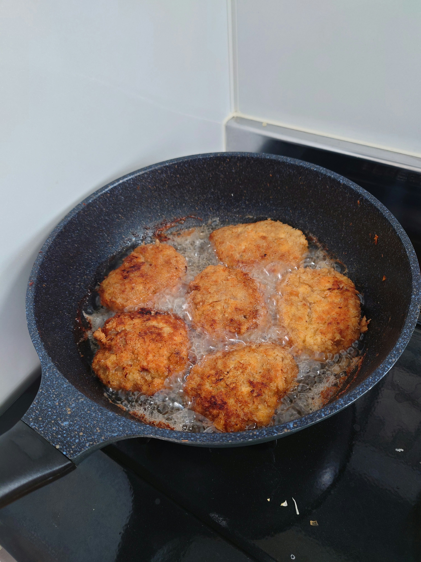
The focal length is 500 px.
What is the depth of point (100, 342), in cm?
34.8
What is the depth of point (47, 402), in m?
0.278
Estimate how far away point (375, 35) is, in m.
0.346
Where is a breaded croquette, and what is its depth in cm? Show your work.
Location: (241, 385)
Opposite edges: (191, 406), (295, 363)
Span in the image = √((295 − 191)² + (406 − 363)²) = 113 px
Physical span ≈ 7.3 cm
Distance from the camera = focal length × physical span ÷ span in the image = 500 × 7.3 ÷ 113 = 32.3 cm
